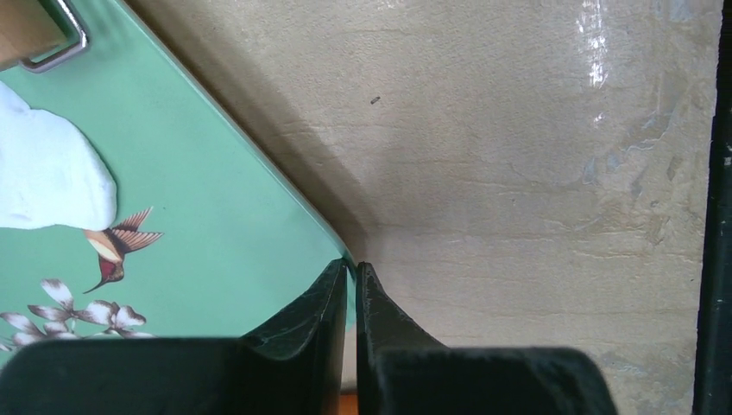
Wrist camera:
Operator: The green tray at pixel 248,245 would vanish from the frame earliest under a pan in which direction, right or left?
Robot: Right.
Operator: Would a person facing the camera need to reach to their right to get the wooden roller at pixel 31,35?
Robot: Yes.
